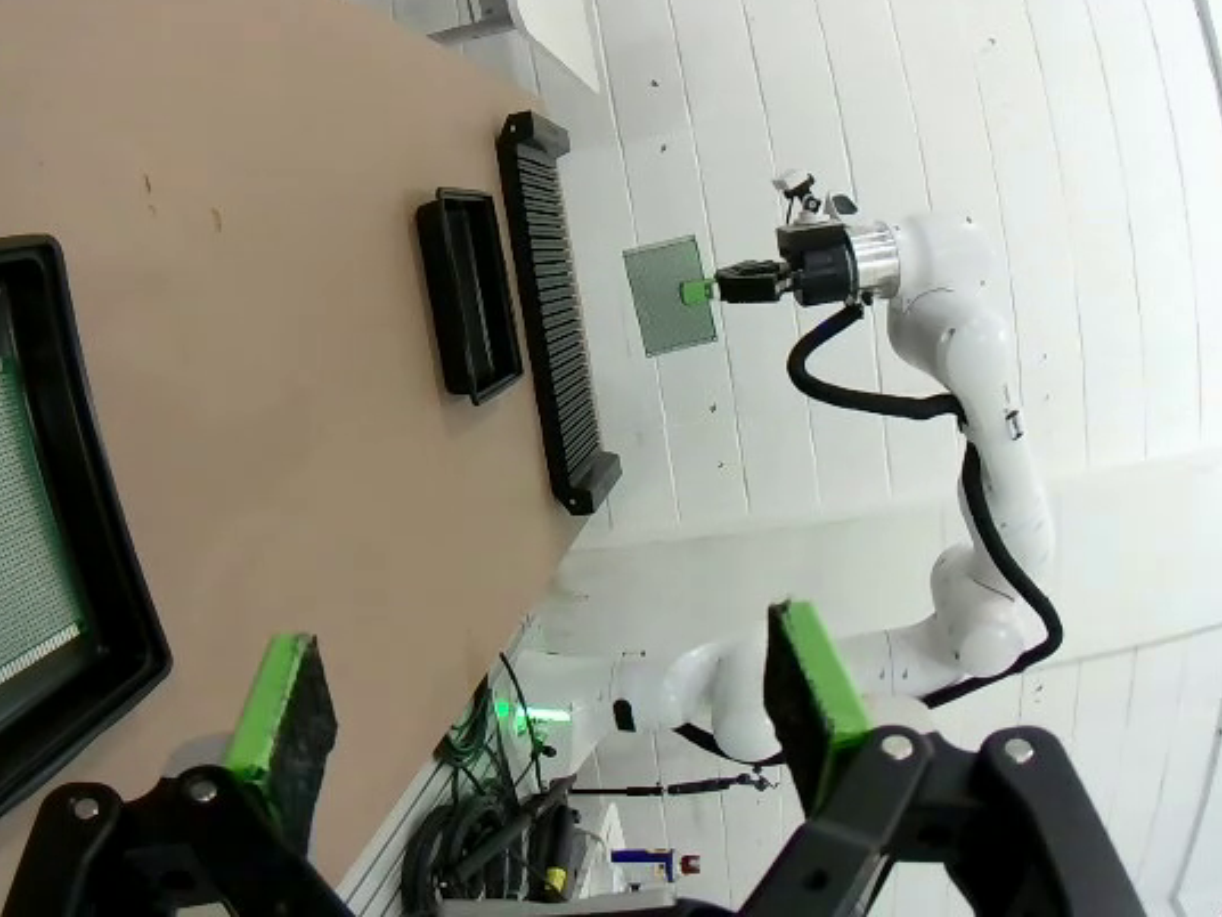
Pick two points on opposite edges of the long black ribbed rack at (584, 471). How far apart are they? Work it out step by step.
True size ≈ 47.4 cm
Edge pixels: (526, 111), (590, 512)
Apparent size = √((590 - 526)² + (512 - 111)²) = 406 px
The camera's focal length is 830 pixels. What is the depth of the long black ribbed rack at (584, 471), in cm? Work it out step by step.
Depth = focal length · true size / apparent size = 830 · 47.4 / 406 = 96.9 cm
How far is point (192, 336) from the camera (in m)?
0.396
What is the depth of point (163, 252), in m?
0.378
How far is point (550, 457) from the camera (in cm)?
96.1
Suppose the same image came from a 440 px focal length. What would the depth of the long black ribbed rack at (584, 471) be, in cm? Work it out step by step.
Depth = focal length · true size / apparent size = 440 · 47.4 / 406 = 51.4 cm
